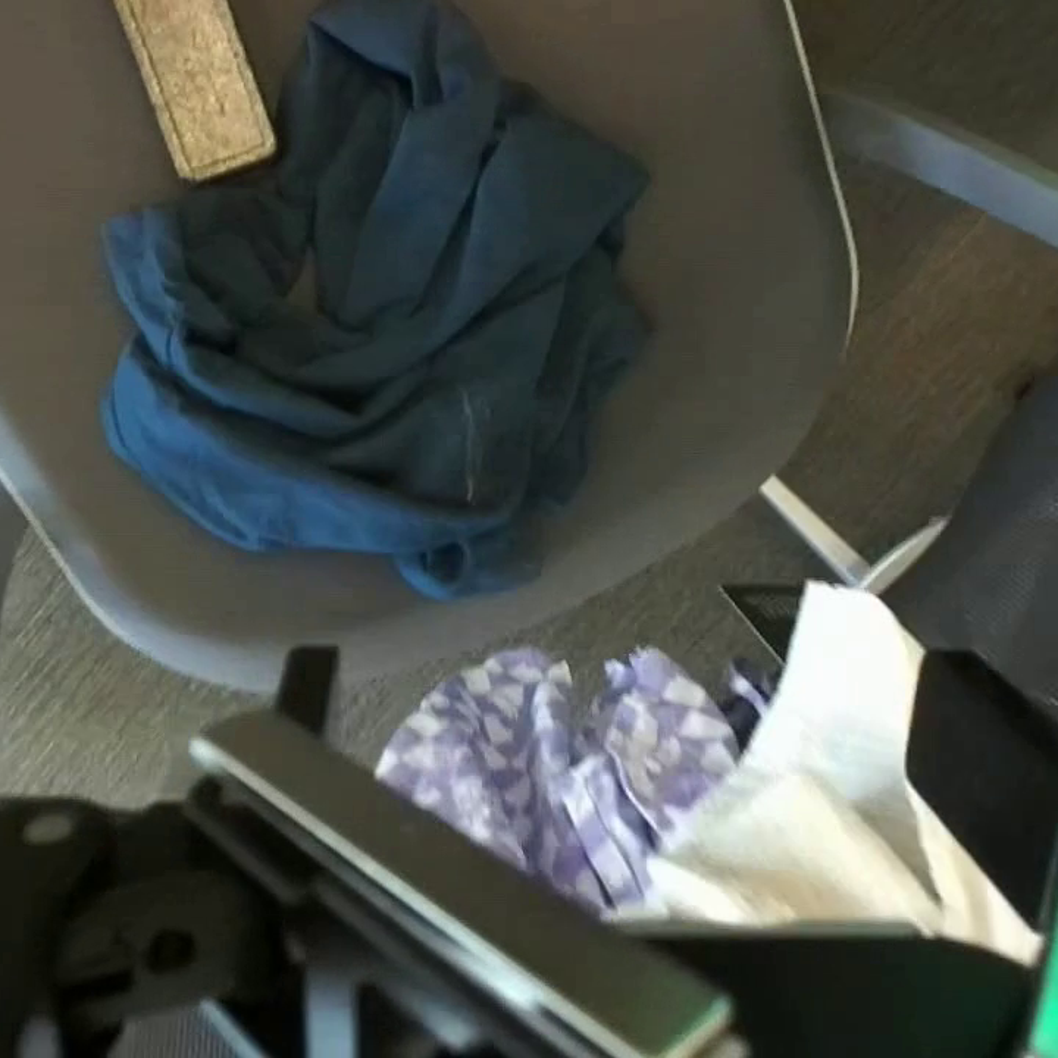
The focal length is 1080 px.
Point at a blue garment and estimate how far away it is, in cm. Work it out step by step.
Pixel: (360, 423)
Endpoints: (209, 529), (560, 119)
Size in pixels = sqrt((560 - 209)^2 + (529 - 119)^2) = 540 px
Actual size: about 27.3 cm
Distance = focal length * actual size / size in pixels = 1080 * 27.3 / 540 = 54.6 cm
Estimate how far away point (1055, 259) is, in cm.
137.5
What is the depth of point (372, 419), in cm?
55.7
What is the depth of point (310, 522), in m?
0.567
